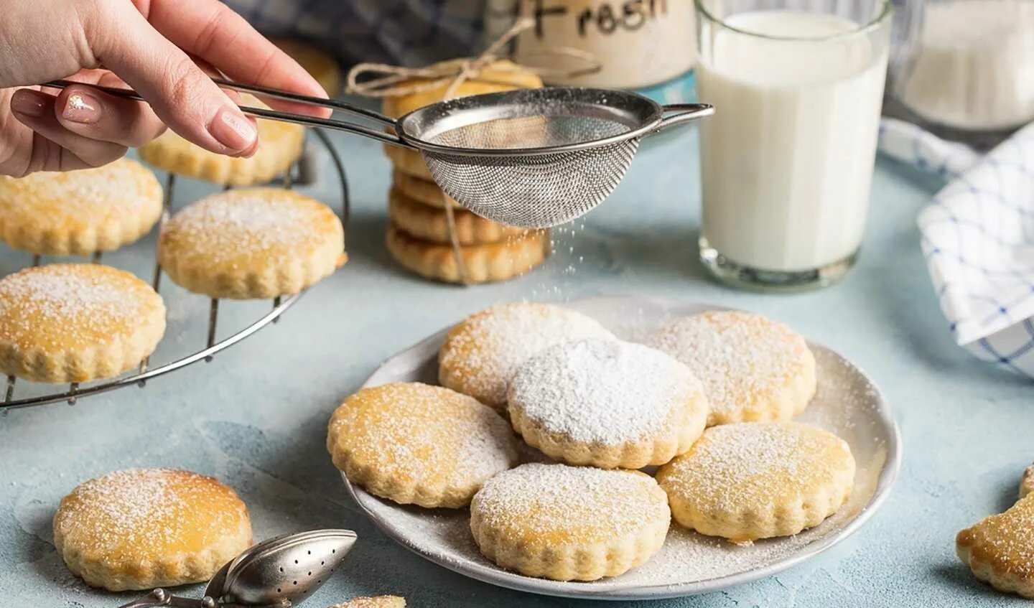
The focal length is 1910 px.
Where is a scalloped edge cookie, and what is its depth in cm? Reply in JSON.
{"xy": [474, 256], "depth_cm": 79.6}
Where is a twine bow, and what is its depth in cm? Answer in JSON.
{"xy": [452, 82], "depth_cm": 80.1}
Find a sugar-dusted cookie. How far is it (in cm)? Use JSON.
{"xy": [606, 404], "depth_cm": 63.4}
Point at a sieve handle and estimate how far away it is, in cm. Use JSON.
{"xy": [278, 115], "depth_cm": 61.5}
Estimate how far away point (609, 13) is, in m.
0.846
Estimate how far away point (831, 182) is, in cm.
76.5
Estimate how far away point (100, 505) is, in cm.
62.8
